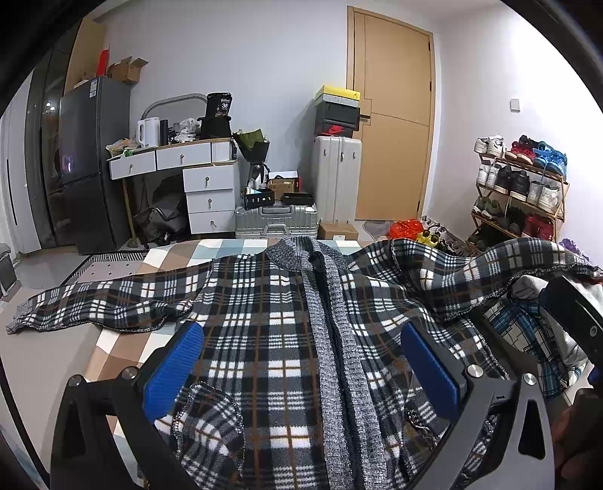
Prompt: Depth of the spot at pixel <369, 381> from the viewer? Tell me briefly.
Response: Its depth is about 0.25 meters.

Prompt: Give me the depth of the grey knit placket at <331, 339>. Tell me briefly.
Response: I'd estimate 0.32 meters.

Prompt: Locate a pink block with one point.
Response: I don't see a pink block.

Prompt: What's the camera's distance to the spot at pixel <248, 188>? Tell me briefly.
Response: It's about 1.20 meters away.

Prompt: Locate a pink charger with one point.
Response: I can't find the pink charger in this picture.

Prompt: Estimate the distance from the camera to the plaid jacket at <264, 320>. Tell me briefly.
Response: Estimated at 0.36 meters.

